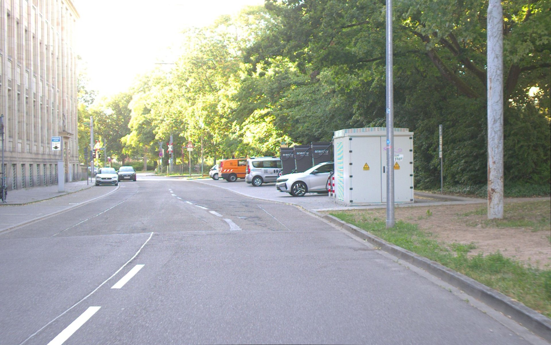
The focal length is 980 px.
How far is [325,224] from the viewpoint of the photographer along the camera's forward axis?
23.6 metres

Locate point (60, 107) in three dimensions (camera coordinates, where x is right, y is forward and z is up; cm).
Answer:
(-1577, 7276, 450)

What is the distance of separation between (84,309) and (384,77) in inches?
1303

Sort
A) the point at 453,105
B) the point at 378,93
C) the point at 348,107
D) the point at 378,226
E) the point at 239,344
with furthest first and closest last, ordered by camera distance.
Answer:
the point at 348,107
the point at 378,93
the point at 453,105
the point at 378,226
the point at 239,344

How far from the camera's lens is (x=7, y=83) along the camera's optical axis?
52523mm

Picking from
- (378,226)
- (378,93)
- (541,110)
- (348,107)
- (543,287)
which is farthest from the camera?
(348,107)

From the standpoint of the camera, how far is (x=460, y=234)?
1899 centimetres

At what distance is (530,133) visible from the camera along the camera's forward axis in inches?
1300

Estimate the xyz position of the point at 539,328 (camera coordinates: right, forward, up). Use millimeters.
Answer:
(2288, 8477, -1361)

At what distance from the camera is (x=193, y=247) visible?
57.4ft

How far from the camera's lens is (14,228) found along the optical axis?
24224 mm

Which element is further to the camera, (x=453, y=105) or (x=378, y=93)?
(x=378, y=93)

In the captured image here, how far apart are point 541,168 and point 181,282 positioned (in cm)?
2265

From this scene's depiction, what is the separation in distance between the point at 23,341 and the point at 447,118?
33189mm

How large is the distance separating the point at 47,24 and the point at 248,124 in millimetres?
19040

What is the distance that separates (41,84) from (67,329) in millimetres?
56004

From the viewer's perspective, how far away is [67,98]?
76.4 metres

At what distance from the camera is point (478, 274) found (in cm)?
1197

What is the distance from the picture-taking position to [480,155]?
1420 inches

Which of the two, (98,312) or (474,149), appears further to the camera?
(474,149)

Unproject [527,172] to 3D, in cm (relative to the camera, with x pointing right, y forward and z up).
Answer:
(855, 3309, -10)

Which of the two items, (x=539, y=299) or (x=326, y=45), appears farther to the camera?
(x=326, y=45)

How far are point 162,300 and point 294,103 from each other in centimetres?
5486
